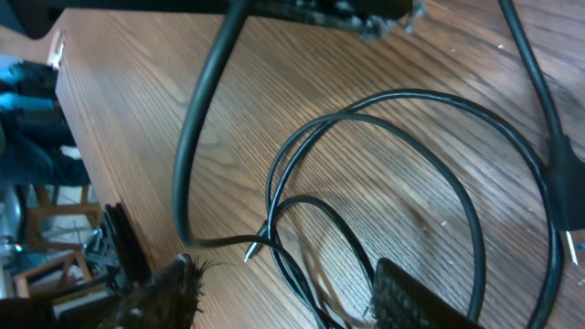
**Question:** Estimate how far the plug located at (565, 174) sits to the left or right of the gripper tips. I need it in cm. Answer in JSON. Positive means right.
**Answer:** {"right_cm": 11.2}

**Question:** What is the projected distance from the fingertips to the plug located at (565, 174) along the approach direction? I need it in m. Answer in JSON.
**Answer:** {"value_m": 0.037}

